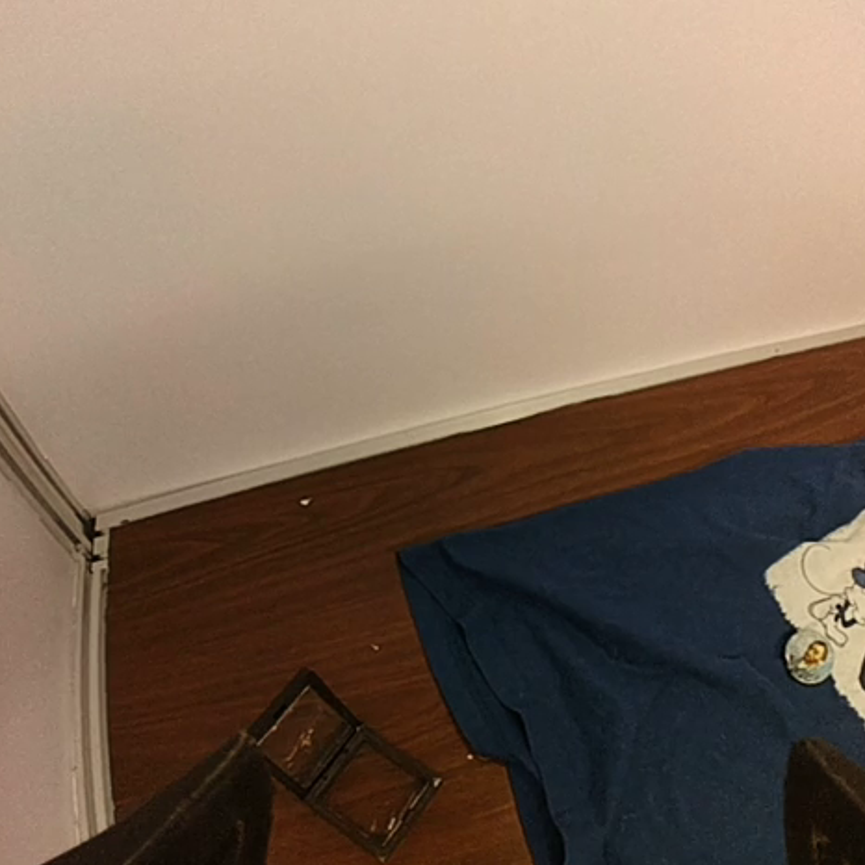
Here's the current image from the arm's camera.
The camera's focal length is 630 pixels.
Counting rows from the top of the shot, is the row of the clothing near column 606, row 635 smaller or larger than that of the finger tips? smaller
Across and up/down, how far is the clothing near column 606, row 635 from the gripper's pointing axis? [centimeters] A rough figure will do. 6 to the right; 21 down
